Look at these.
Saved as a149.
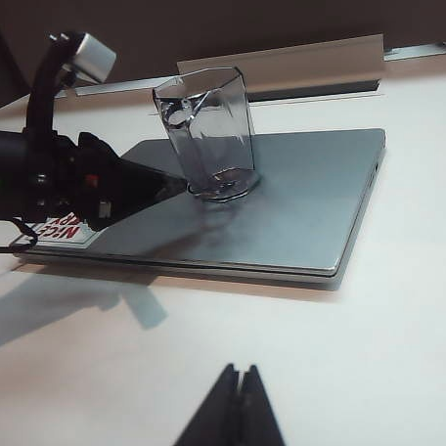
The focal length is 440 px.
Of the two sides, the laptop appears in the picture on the right.
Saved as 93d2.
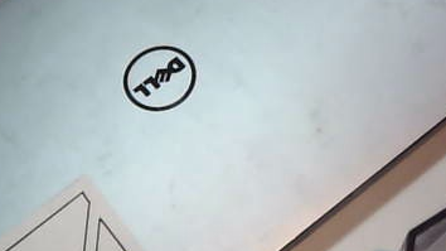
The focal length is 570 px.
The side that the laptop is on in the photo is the left.
